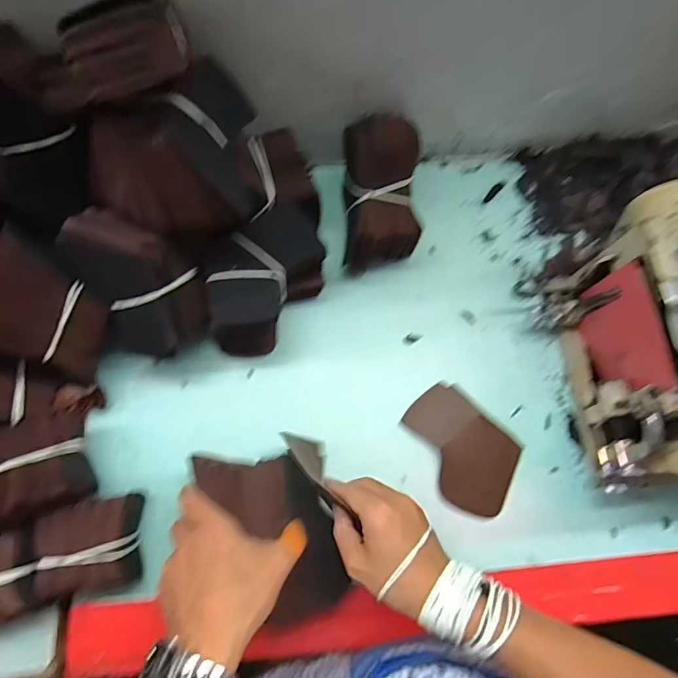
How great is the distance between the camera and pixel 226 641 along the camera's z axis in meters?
0.296

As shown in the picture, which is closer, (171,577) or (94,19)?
(94,19)

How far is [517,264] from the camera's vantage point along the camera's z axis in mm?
554

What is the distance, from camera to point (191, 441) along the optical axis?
494 mm

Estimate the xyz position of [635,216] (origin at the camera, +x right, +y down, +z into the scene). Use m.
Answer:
(0.287, -0.118, 0.440)

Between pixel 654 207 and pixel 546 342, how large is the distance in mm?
172

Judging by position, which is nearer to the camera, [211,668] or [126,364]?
[211,668]

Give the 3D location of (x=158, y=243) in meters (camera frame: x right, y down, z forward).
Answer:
(-0.157, -0.082, 0.392)

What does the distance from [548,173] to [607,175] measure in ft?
0.226

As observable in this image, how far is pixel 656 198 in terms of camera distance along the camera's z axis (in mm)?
428

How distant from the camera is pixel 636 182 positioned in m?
0.565

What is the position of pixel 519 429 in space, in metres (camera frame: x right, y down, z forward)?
(0.198, 0.100, 0.498)

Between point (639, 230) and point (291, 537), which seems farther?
point (639, 230)

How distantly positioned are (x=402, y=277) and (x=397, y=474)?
225mm

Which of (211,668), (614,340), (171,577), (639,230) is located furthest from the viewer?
(614,340)

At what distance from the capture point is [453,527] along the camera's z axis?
0.466m

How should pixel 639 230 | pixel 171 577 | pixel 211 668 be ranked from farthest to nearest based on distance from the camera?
pixel 639 230
pixel 171 577
pixel 211 668

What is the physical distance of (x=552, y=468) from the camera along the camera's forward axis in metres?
0.487

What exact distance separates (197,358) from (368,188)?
0.263 m

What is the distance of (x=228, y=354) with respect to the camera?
0.508m

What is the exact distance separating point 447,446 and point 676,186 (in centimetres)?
33.1

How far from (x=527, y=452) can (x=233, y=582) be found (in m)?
0.329

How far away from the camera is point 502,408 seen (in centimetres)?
50.6
